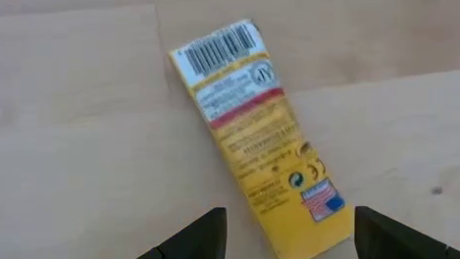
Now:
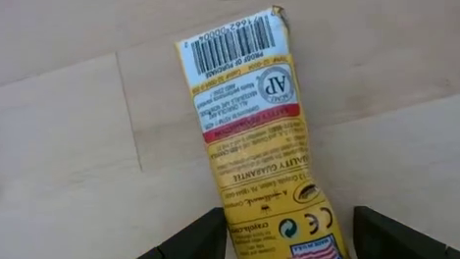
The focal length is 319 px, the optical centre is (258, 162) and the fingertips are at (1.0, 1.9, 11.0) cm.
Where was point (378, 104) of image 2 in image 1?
[346, 76]
